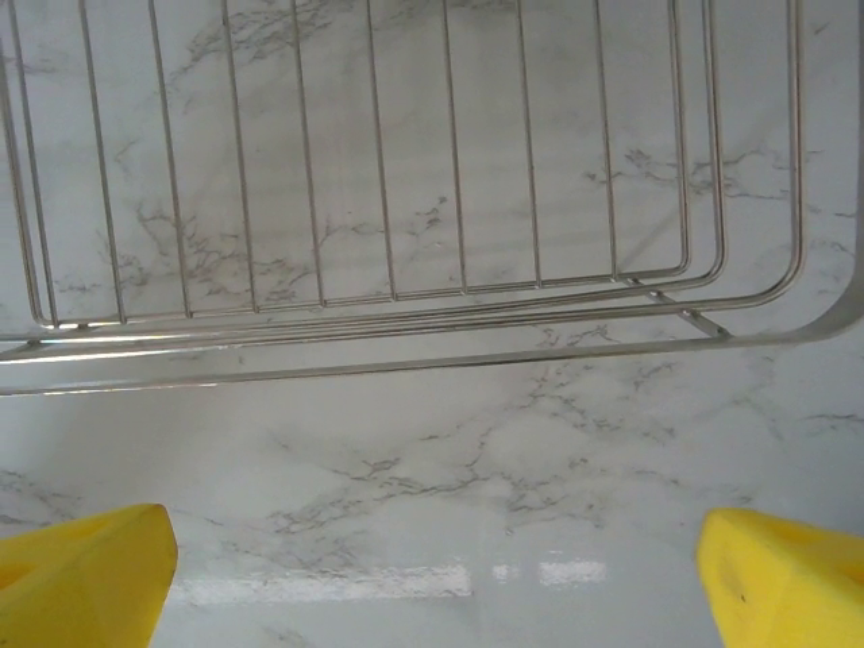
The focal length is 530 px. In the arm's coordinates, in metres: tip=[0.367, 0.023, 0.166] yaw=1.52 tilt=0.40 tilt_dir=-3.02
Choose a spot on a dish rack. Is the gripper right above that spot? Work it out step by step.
Dish rack: at (463, 307)
Going straight down, the gripper lands at: (461, 395)
Gap right in the picture ≈ 0.001 m
Gap up in the picture ≈ 0.041 m
Picture right, in the arm's axes = (cos(yaw), sin(yaw)) = (cos(1.52), sin(1.52)) = (0.051, 0.999)
Picture up, in the arm's axes = (-sin(yaw), cos(yaw)) = (-0.999, 0.051)
Move = gap right × picture right + gap up × picture up = 0.001 × (0.051, 0.999) + 0.041 × (-0.999, 0.051) = (-0.041, 0.003) m
Target = tip + move = (0.367, 0.023) + (-0.041, 0.003) = (0.326, 0.026) m
Distance to move = √((-0.041)² + 0.003²) = 0.041 m
Lined up (within 0.02 m)? 0.041 ≥ 0.02, so no
